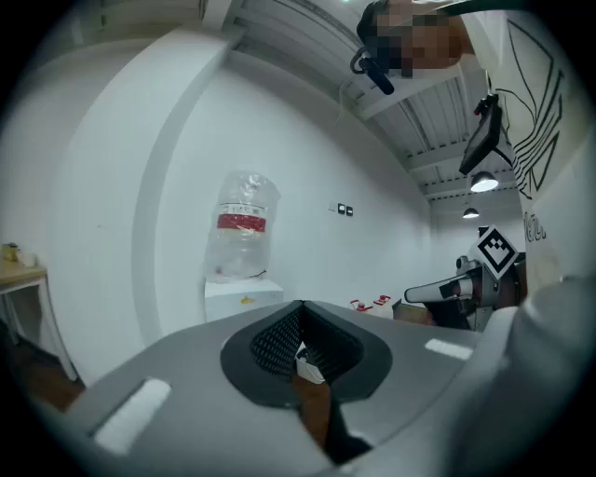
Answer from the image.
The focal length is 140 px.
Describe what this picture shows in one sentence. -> A wide fisheye view over a gray gripper with black fingers shows a white-walled room with a plastic-wrapped item on a white box, a person leaning in at the top right, and mechanical equipment on the right.
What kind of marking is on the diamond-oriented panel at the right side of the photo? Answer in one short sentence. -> It has a black and white square fiducial-style pattern.
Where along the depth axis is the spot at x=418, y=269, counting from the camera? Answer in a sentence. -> It's roughly 271.0 cm from the lens.
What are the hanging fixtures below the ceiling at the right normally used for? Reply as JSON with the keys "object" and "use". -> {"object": "pendant lamp", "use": "lighting a room"}
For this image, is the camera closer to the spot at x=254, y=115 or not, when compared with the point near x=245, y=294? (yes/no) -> No
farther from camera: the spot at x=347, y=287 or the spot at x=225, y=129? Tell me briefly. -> Farther: the spot at x=347, y=287
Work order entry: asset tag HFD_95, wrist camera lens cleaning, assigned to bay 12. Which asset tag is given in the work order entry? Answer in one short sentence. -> The asset tag is HFD_95.
